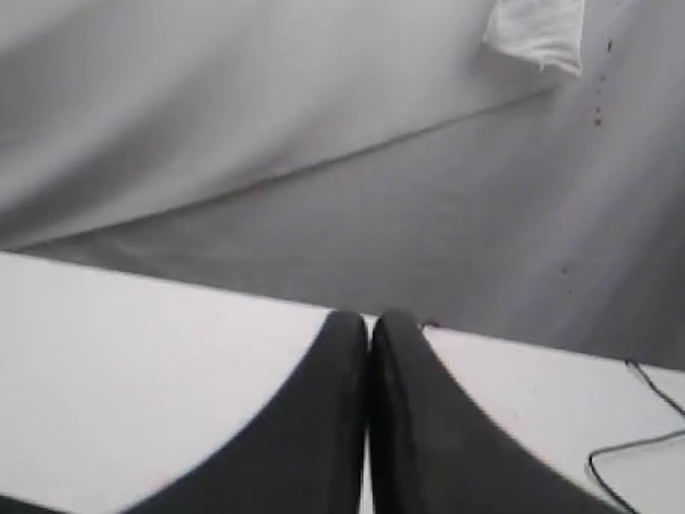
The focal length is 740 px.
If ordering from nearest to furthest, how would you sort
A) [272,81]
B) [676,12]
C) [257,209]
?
1. [676,12]
2. [272,81]
3. [257,209]

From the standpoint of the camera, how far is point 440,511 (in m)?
0.063

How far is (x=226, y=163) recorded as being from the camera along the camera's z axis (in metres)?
1.271

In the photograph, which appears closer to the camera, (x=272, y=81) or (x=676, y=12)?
(x=676, y=12)

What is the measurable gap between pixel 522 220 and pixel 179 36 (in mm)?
648

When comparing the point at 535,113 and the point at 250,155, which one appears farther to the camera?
the point at 250,155

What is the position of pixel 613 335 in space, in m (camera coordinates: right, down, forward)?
(0.456, 0.132, 1.256)

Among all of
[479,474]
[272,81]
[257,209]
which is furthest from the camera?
[257,209]

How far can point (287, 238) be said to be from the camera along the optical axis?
1306 millimetres

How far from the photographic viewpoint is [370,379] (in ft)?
0.340

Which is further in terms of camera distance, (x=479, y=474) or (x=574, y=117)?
(x=574, y=117)

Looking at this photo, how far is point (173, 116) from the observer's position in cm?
126.9

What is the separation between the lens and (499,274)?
1.259 m

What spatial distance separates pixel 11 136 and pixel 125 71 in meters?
0.254

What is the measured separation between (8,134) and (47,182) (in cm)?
11.5

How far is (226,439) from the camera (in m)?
0.539

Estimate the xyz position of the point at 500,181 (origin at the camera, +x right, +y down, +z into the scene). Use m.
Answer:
(0.261, -0.125, 1.208)

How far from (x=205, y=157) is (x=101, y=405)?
77.1 cm

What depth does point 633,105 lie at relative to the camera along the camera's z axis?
3.725 ft

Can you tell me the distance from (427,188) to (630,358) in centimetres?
44.7

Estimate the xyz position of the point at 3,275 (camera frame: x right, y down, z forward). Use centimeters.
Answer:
(-34.7, 1.8, 77.9)

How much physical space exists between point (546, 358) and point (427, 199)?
580 millimetres

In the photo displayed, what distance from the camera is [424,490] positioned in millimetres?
67
